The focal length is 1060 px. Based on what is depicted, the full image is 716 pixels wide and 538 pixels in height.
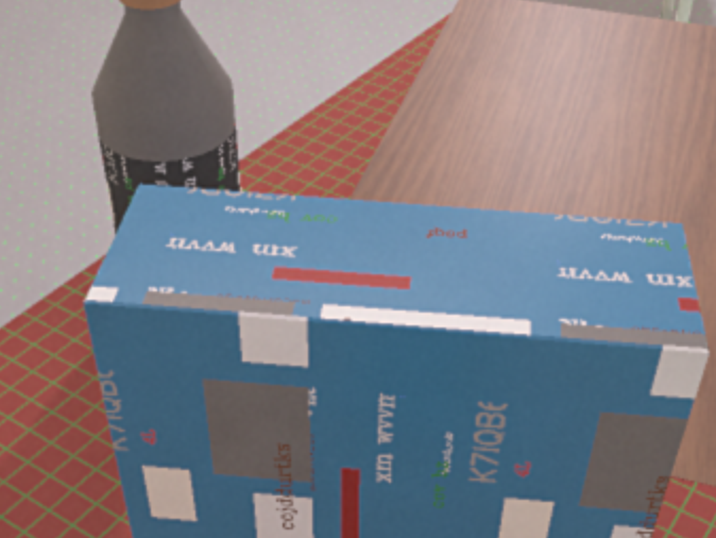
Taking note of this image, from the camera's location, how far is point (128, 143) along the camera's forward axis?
0.512 metres

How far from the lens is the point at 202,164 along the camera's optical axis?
524 millimetres

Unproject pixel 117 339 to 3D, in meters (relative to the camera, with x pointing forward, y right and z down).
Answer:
(0.301, -0.068, 0.020)

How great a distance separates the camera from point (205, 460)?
32.9cm

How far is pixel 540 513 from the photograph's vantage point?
1.075 feet

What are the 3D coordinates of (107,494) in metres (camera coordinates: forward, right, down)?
(0.505, -0.120, 0.108)

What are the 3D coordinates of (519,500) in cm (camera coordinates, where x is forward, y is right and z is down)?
(32.5, 5.0, 7.2)

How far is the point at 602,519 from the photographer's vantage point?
32.6 cm

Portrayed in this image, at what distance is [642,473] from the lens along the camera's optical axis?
311mm

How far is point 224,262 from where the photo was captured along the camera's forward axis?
12.10 inches

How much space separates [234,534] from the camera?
35.1 cm

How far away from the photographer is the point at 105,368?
30.9 cm

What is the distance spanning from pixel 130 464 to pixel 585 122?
53.8 cm
